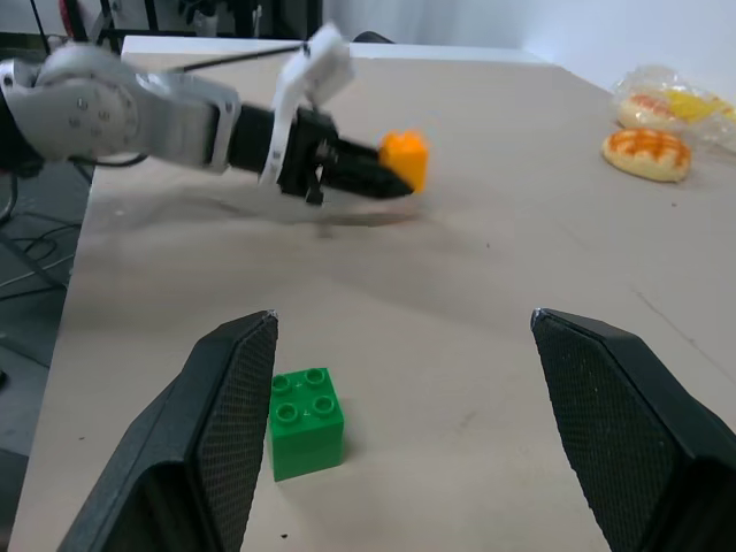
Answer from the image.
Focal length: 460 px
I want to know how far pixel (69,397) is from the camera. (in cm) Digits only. 22.8
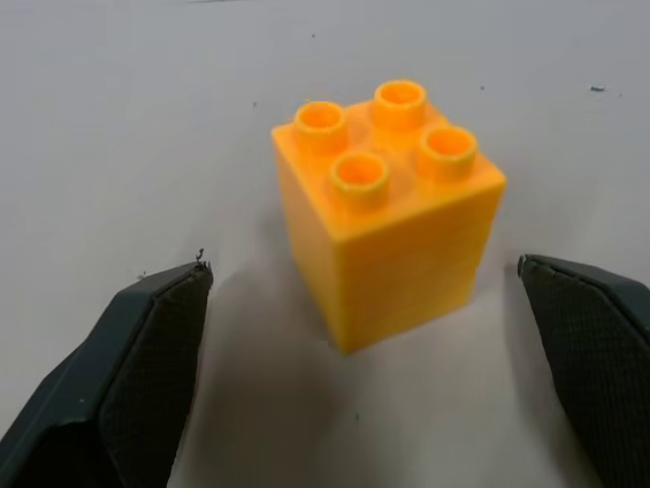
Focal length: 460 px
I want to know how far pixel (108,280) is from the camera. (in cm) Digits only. 10.7
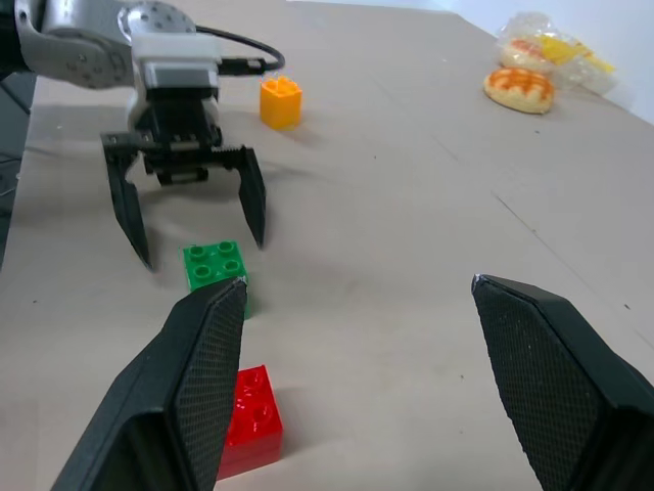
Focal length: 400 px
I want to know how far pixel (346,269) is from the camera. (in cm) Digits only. 27.9
